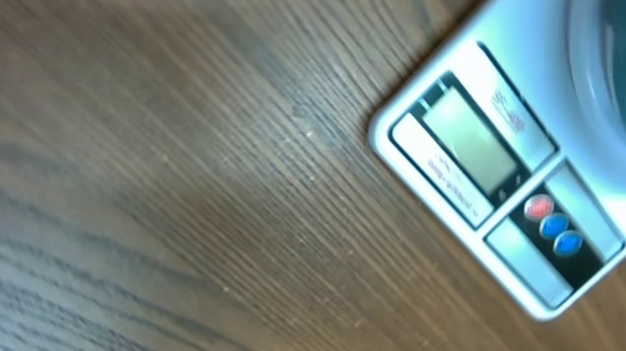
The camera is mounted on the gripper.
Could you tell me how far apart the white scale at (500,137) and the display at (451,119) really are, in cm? Around 2.6 cm.
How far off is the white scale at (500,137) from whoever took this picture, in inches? 8.6 in, roughly.
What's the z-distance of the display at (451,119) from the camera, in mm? Somewhere near 210 mm.
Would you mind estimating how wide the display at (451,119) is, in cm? Around 2.0 cm, I'd say.
